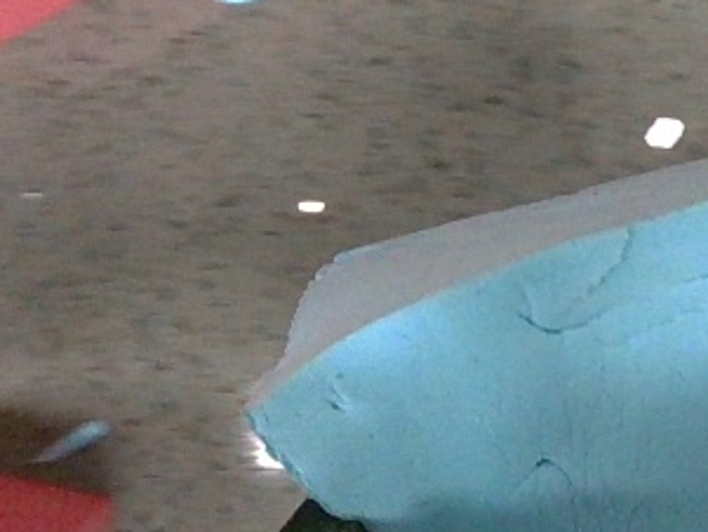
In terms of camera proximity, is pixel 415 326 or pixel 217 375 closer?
pixel 415 326

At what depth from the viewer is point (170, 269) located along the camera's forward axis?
210 mm

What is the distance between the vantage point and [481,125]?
0.665ft

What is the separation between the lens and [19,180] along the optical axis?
210 millimetres

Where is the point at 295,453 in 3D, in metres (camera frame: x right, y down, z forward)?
(-0.005, 0.016, 0.081)

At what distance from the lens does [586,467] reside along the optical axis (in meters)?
0.078

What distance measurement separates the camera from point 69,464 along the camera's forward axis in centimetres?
21.4

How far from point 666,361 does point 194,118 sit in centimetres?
15.0

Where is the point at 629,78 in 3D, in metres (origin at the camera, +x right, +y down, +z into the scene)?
(0.060, -0.041, 0.199)

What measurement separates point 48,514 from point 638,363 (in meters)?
0.159

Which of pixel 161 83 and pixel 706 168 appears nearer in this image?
pixel 706 168

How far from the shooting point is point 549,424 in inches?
3.04

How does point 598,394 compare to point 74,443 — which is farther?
point 74,443

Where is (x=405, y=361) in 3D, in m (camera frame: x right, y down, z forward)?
(0.004, 0.008, 0.077)

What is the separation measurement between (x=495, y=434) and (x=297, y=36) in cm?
14.4

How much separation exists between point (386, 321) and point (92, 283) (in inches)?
5.71

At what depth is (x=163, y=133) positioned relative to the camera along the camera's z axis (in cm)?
20.8

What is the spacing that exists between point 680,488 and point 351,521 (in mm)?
28

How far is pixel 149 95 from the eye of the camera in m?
0.208

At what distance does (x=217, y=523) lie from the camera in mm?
212

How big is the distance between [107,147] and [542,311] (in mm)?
152
